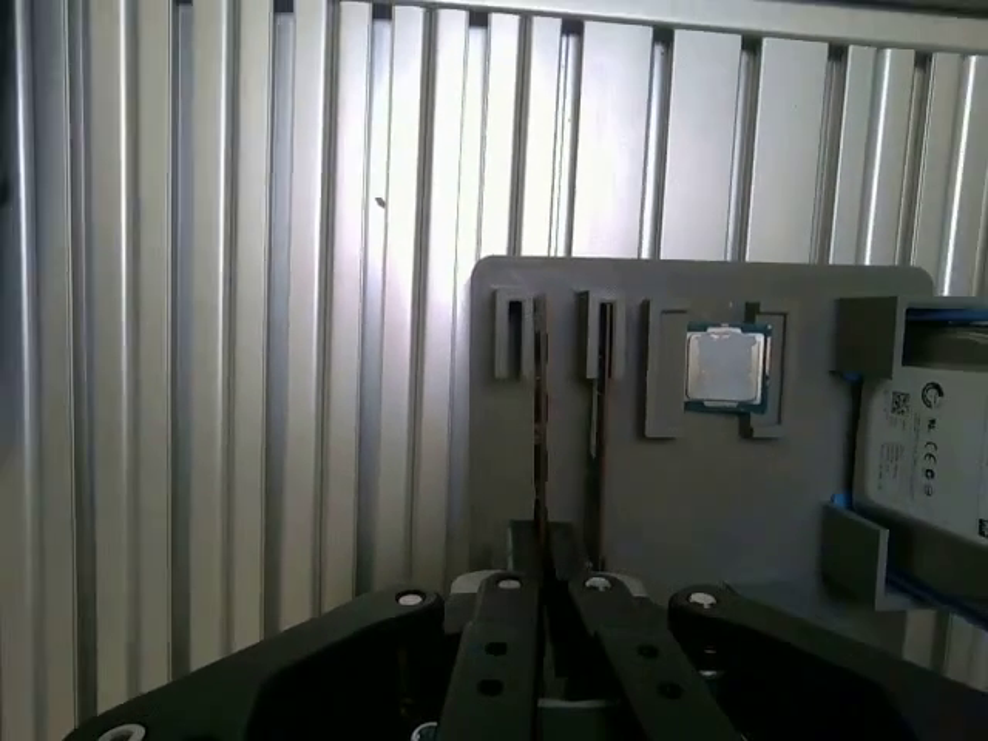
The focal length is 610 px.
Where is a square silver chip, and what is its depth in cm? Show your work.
Location: (726, 355)
Opposite edges: (725, 407), (728, 326)
Span in pixels = √((728 - 725)² + (407 - 326)²) = 81 px
Actual span ≈ 3.3 cm
Depth = focal length × actual span / span in pixels = 610 × 3.3 / 81 = 24.9 cm
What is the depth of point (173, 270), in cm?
25.1
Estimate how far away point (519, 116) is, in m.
0.25
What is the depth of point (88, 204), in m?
0.25
